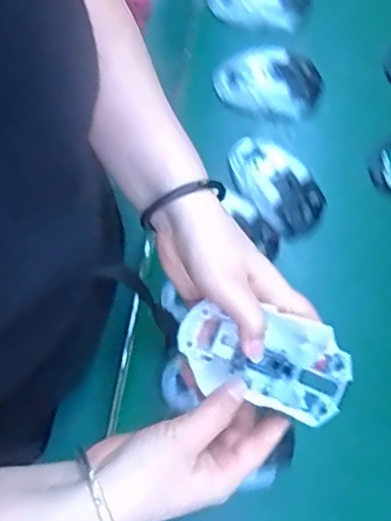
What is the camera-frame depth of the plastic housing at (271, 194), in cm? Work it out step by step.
Edge pixels: (237, 141), (315, 227)
True size parallel to the image plane ≈ 12.1 cm
Size in pixels = sqrt((315 - 237)^2 + (227 - 141)^2) = 116 px
Focal length ≈ 600 px
Distance from the camera = focal length * true size / size in pixels = 600 * 12.1 / 116 = 62.6 cm
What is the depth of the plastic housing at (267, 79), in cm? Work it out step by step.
Edge pixels: (214, 71), (321, 92)
True size parallel to the image plane ≈ 12.1 cm
Size in pixels = sqrt((321 - 214)^2 + (92 - 71)^2) = 109 px
Distance from the camera = focal length * true size / size in pixels = 600 * 12.1 / 109 = 66.6 cm
